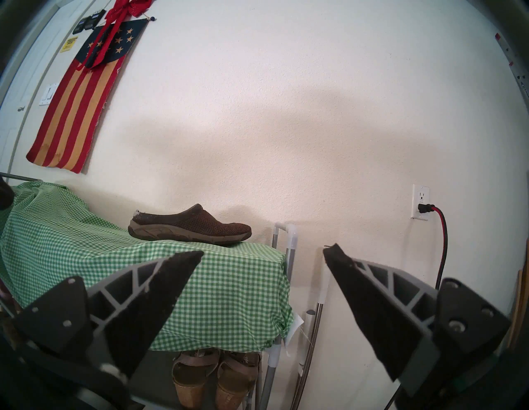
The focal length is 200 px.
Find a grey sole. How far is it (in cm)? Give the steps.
Position in the image: (157, 231)
Edges: (128, 229), (244, 239)
Span in pixels = sqrt((244 - 128)**2 + (239 - 229)**2) = 116 px
Real span ~ 23.3 cm
Distance = focal length * real span / span in pixels = 200 * 23.3 / 116 = 40.2 cm
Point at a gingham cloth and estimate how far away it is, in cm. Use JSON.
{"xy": [232, 305], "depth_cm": 24.9}
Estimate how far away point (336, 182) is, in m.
0.609
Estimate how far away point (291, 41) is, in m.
0.676
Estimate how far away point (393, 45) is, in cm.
68.4
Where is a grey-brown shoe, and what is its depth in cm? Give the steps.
Position in the image: (191, 225)
Edges: (131, 219), (249, 226)
Span in pixels = sqrt((249 - 131)**2 + (226 - 219)**2) = 118 px
Real span ~ 25.0 cm
Distance = focal length * real span / span in pixels = 200 * 25.0 / 118 = 42.4 cm
